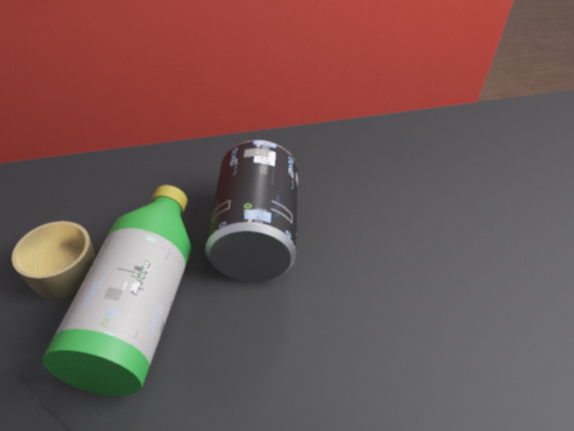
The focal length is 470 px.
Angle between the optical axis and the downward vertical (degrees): 43 deg
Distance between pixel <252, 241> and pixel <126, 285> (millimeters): 98 mm
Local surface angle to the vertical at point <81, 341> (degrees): 89 deg
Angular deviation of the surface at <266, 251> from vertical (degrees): 0 deg
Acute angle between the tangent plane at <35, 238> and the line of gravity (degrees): 3 deg
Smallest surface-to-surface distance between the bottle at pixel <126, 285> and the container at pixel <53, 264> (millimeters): 16 mm
